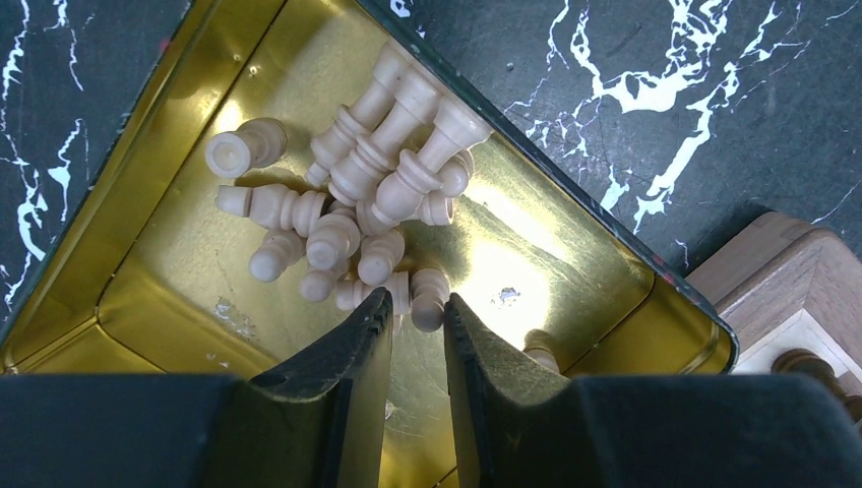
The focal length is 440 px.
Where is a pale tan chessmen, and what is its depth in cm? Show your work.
Position in the image: (249, 147)
Opposite edges: (239, 128), (253, 166)
Span in pixels = √((253 − 239)² + (166 − 128)²) = 40 px
Physical span ≈ 1.2 cm
Distance = focal length × physical span ÷ span in pixels = 440 × 1.2 ÷ 40 = 13.2 cm
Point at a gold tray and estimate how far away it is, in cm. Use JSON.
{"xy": [147, 304], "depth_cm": 17.9}
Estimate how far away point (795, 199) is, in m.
0.161
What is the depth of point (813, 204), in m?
0.162
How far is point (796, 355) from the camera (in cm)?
15.2
